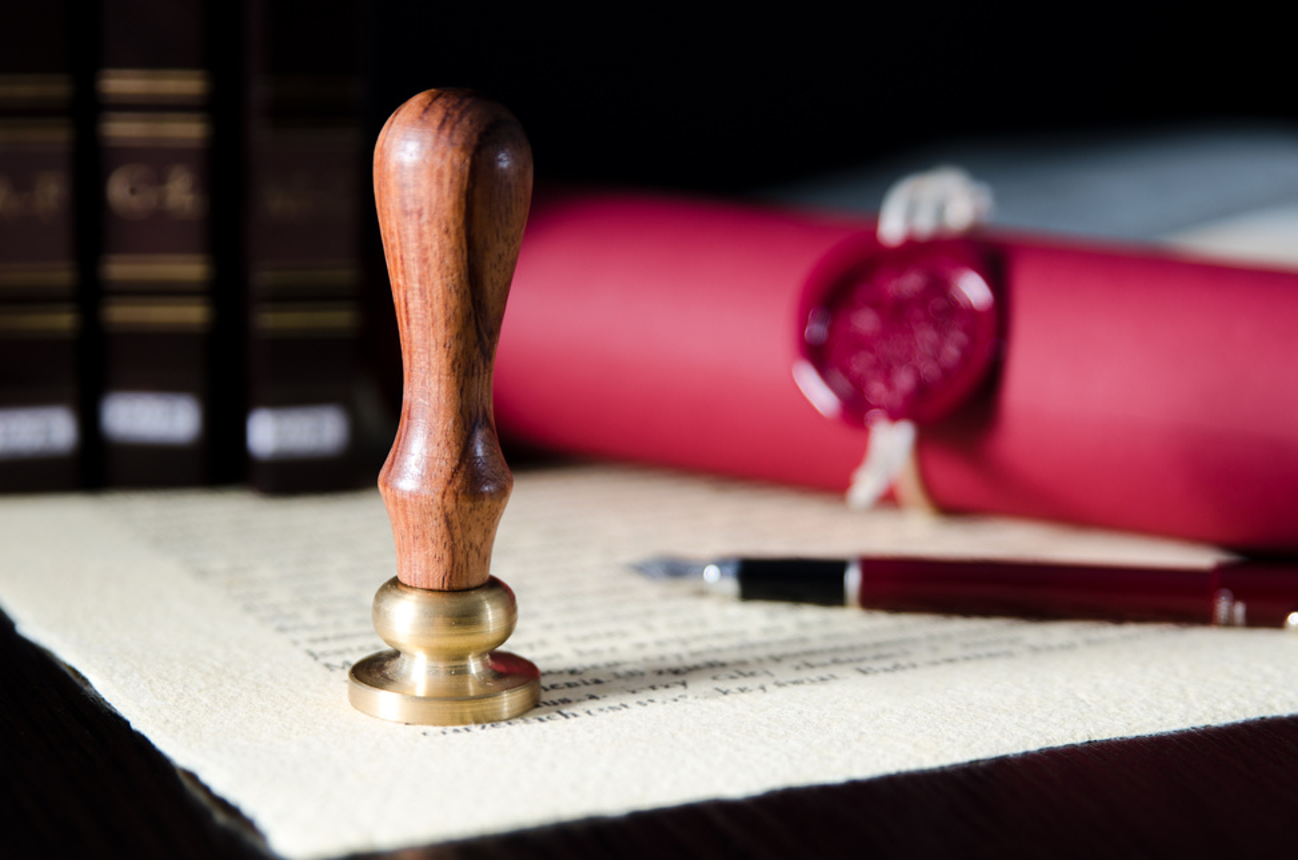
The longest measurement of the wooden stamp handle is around six centimetres.
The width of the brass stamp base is two centimetres.
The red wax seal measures three centimetres across.
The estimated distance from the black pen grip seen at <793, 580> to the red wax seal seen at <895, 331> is eight centimetres.
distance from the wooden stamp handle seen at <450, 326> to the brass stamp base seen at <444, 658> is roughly four centimetres
